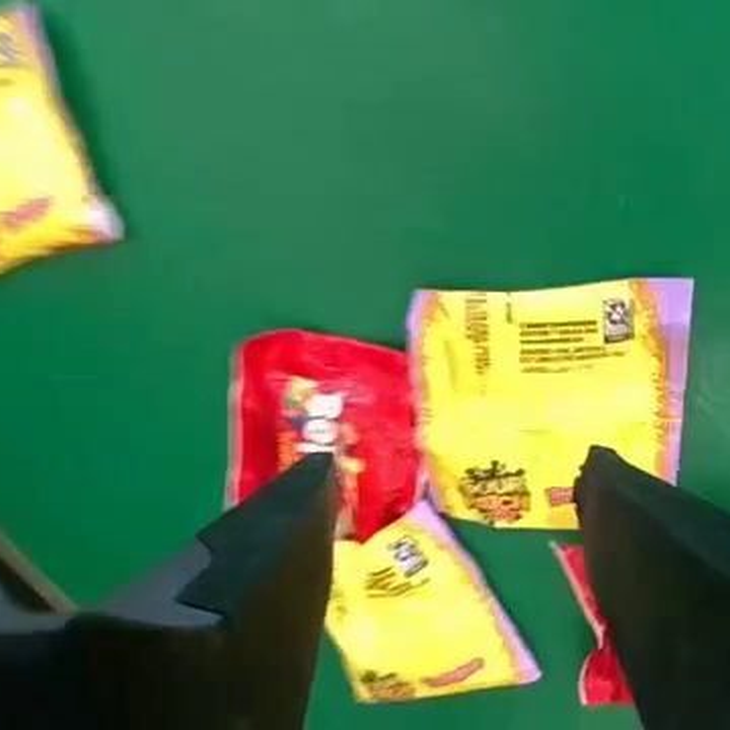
How far must the arm move sideways so the gripper is aligned with the red packet near (603, 686) (millimetres)? Number only. Positive means right. 60
The yellow Sour Patch packet near (548, 366), left or right of the fingertips, and how much (millimetres)? Number only. Use signs: + is right. 34
vertical gripper-frame offset to the red packet near (603, 686) (millimetres)? Number only. Count up as positive. -130
How far in front of the tool tip does the red packet near (603, 686) sit along the approach axis, ignoring sideways offset (millimetres)? Number only. 80
